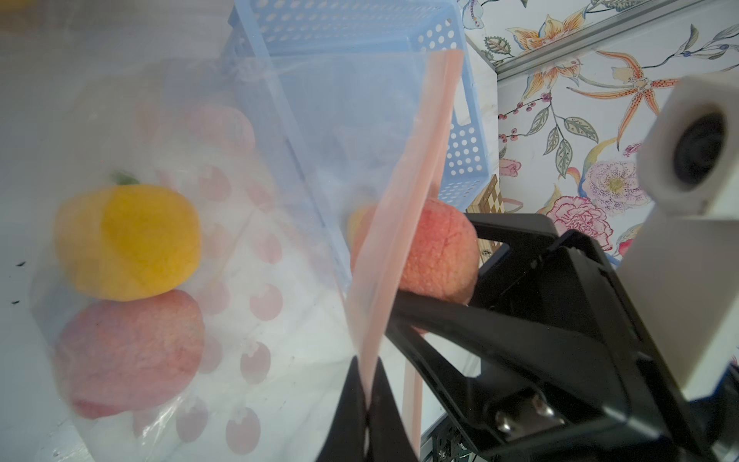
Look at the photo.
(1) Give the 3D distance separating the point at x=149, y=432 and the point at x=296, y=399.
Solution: 5 inches.
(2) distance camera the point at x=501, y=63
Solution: 28 inches.
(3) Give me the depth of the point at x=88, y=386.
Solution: 6 inches.
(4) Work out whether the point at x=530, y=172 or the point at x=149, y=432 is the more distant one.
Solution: The point at x=530, y=172.
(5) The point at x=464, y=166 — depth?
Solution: 18 inches.
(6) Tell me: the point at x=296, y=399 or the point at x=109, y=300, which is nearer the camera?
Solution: The point at x=109, y=300.
